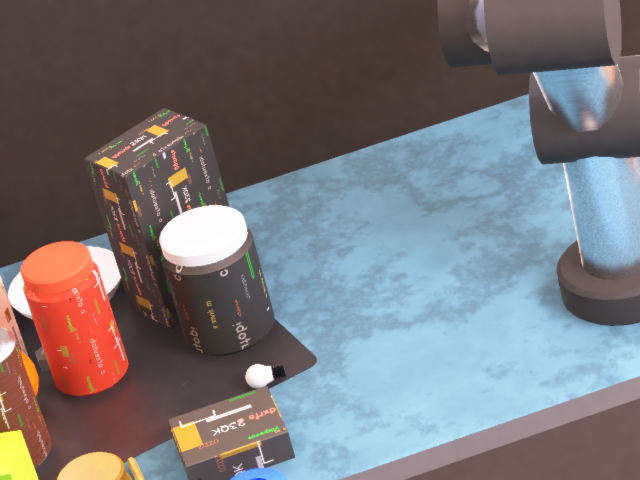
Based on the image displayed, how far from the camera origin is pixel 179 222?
7.127 ft

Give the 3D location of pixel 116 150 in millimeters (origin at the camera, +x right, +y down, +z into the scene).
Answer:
(-184, -81, 2190)

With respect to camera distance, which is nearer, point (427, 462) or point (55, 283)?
point (427, 462)

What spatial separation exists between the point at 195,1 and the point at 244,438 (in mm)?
659

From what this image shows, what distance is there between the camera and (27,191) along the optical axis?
102.26 inches

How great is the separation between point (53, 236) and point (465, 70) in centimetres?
48.5

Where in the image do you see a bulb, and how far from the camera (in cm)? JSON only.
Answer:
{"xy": [264, 374], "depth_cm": 212.3}

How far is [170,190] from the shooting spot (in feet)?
7.18

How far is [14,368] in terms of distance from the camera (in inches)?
80.98

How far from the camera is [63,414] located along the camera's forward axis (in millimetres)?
2165

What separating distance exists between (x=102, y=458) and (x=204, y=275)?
255 mm

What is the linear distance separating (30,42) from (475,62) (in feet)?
1.66

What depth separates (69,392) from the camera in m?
2.18

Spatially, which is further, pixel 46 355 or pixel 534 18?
pixel 46 355

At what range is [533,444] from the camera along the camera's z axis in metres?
1.43

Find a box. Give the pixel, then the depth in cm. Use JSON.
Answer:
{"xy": [232, 437], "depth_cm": 203.6}

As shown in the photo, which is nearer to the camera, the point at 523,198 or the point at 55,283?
the point at 55,283

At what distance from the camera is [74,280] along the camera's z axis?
2114mm

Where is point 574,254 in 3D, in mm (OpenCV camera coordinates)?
(224, 13, 2141)
